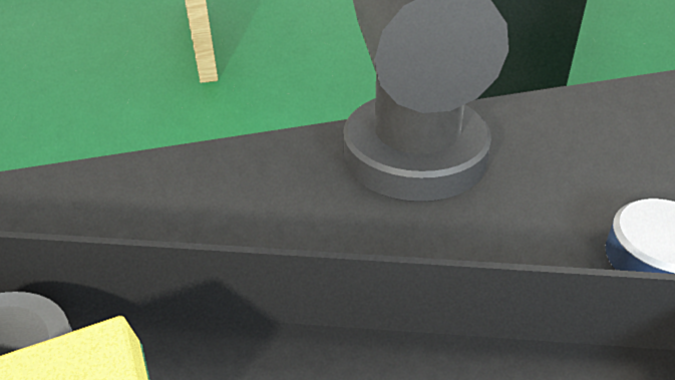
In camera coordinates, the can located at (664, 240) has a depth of 50.1 cm.
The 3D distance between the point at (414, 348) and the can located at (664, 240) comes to 21.6 cm.
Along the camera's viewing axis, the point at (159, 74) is 204.9 cm out.
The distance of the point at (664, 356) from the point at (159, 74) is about 183.4 cm.
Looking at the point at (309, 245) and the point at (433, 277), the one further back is the point at (309, 245).
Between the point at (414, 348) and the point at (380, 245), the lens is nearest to the point at (414, 348).
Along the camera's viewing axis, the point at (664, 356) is 45.6 cm out.
